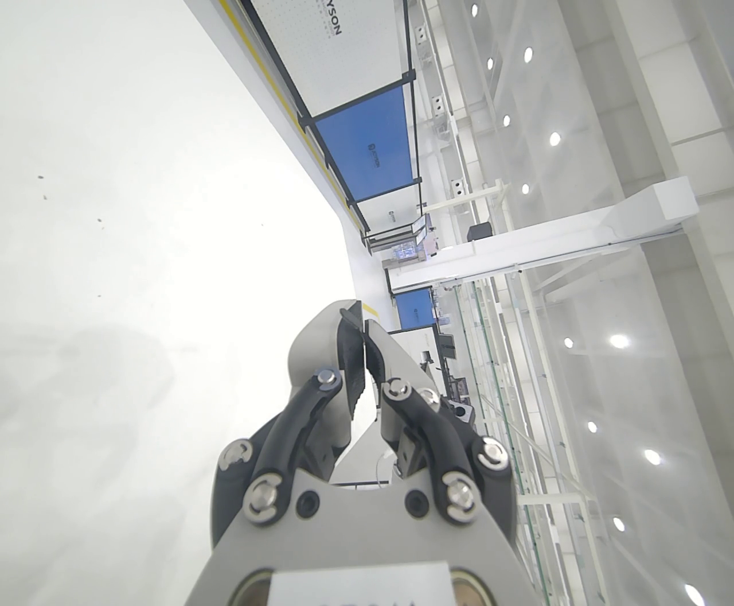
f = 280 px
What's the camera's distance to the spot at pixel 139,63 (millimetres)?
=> 207 millimetres from the camera.
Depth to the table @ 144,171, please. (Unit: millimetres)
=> It's about 198 millimetres away.
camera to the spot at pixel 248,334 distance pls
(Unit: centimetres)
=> 27.9 centimetres, roughly.
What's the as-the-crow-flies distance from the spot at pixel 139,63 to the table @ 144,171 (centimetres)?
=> Around 9.9 centimetres.
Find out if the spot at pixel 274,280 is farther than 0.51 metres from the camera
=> No
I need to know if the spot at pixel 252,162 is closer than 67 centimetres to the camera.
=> Yes
